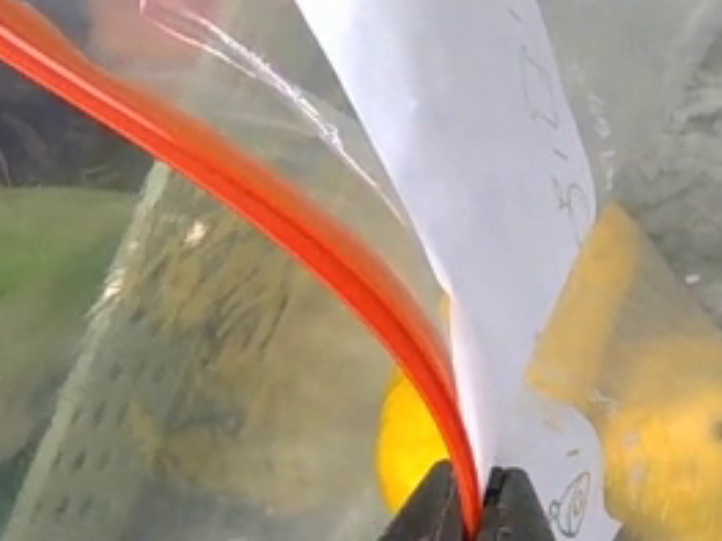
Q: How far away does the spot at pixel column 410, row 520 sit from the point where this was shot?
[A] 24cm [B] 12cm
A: [B]
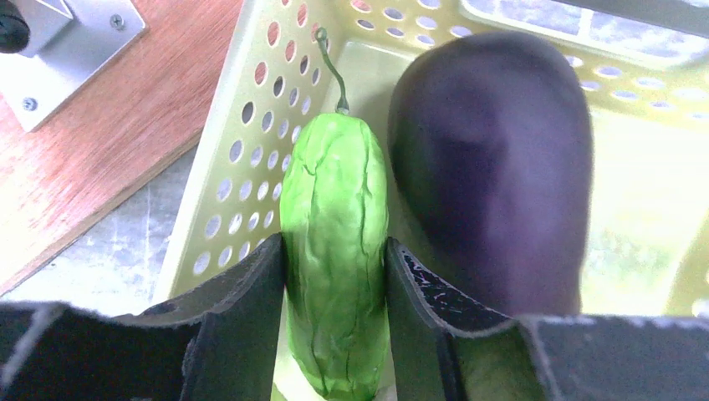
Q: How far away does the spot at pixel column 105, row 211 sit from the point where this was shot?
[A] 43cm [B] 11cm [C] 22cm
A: [C]
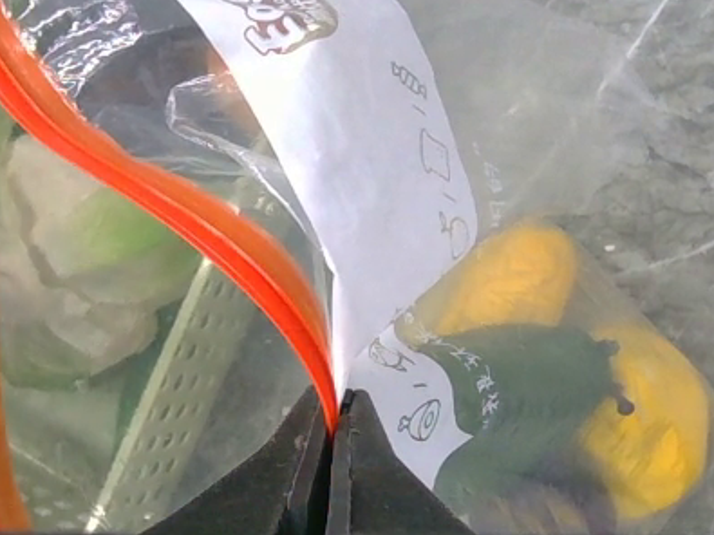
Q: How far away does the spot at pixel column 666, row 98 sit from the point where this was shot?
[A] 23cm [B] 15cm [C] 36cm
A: [C]
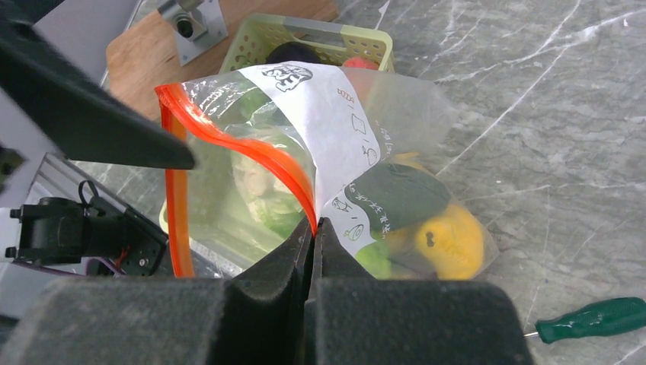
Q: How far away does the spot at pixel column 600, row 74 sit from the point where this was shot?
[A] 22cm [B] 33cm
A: [B]
